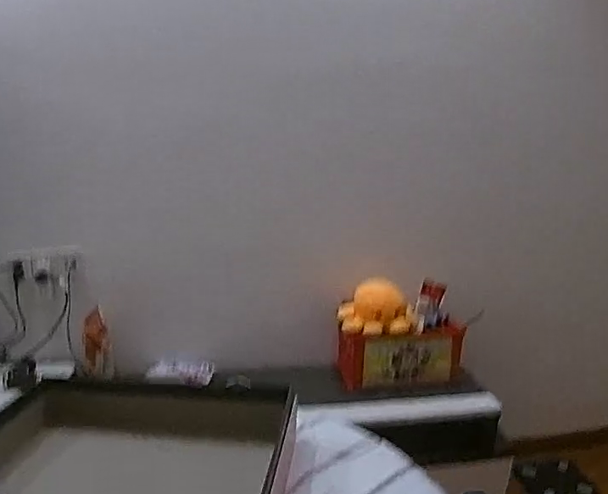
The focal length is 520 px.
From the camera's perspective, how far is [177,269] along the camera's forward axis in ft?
4.828

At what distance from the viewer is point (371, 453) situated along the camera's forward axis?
467 millimetres

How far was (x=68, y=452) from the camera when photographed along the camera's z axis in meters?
0.450

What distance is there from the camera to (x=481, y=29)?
4.950ft

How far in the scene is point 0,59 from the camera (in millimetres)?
1318

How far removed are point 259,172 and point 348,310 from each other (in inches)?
17.93

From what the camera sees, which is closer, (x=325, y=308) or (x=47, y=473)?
(x=47, y=473)

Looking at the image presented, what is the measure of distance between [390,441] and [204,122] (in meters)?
0.984

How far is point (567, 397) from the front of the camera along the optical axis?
170.8 cm

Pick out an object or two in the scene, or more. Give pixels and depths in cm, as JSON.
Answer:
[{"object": "red box", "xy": [399, 346], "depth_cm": 135.3}]

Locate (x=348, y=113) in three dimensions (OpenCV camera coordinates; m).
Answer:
(0.137, -0.390, 1.487)

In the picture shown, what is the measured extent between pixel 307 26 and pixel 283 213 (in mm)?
560

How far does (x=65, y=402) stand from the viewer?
0.508 meters

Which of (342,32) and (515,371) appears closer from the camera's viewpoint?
(342,32)

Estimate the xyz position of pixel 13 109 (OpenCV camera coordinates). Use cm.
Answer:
(-82.6, -44.4, 134.4)

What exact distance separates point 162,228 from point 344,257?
20.91 inches

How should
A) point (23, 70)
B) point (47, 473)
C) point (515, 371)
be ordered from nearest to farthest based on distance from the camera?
point (47, 473), point (23, 70), point (515, 371)

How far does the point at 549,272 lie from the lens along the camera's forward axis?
5.368 ft
